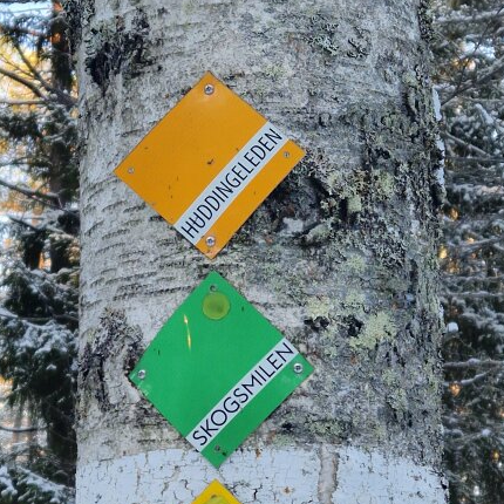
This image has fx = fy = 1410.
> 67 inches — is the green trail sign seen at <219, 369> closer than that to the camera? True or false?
true
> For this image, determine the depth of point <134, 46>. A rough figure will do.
about 45 inches
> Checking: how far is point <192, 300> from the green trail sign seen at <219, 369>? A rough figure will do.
about 2 inches
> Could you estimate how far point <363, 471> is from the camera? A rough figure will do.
about 42 inches
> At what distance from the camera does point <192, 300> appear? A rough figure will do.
about 43 inches
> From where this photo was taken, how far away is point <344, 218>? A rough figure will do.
about 44 inches
